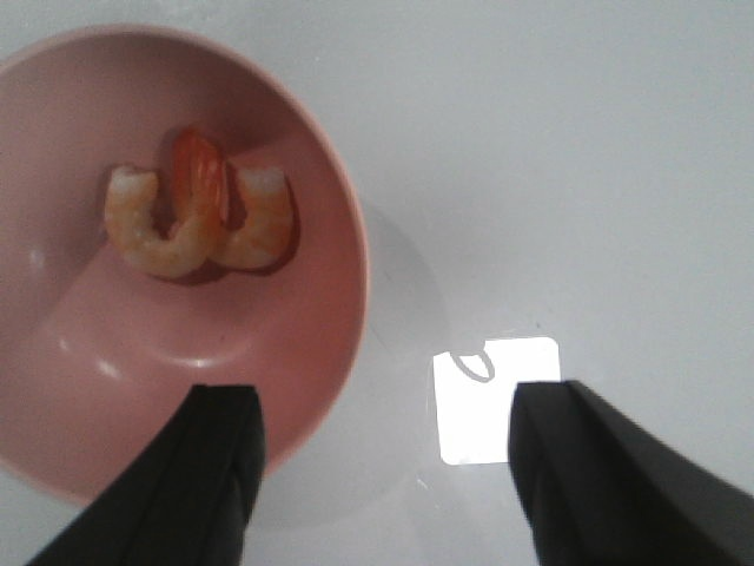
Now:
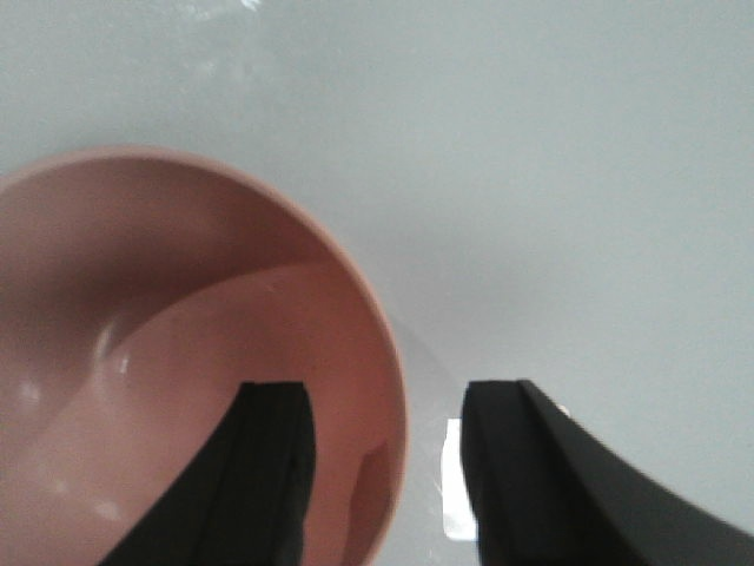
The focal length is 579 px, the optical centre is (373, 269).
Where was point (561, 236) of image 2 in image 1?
[478, 101]
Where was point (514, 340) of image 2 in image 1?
[440, 198]
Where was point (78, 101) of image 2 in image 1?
out of view
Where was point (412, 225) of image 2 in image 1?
[345, 98]
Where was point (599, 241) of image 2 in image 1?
[512, 104]
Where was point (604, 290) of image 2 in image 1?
[518, 149]
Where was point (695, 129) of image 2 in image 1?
out of view
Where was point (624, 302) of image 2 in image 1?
[536, 158]
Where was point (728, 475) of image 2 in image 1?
[630, 306]
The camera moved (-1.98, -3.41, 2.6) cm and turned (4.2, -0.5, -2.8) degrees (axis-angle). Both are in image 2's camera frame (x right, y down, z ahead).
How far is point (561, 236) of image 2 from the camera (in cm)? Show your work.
In image 1: (478, 101)
Lens distortion: small
Without the rotation = (478, 101) rotated by (-4.2, 0.5, 2.8) degrees = (488, 151)
Shift in y = 151 - 236 = -85 px
Pixels from centre = 151 - 269 = -118 px
Depth = (focal length × move down - pixels from centre × move ahead) / shift = (579 × (-3.41) - (-118) × 2.6) / (-85) = (-1974.39 - (-306.8)) / (-85) = -1667.59 / (-85) = 19.6 cm
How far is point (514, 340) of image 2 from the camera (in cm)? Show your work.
In image 1: (440, 198)
Lens distortion: small
Without the rotation = (440, 198) rotated by (-4.2, 0.5, 2.8) degrees = (447, 244)
Shift in y = 244 - 340 = -96 px
Pixels from centre = 244 - 269 = -25 px
Depth = (focal length × move down - pixels from centre × move ahead) / shift = (579 × (-3.41) - (-25) × 2.6) / (-96) = (-1974.39 - (-65)) / (-96) = -1909.39 / (-96) = 19.9 cm
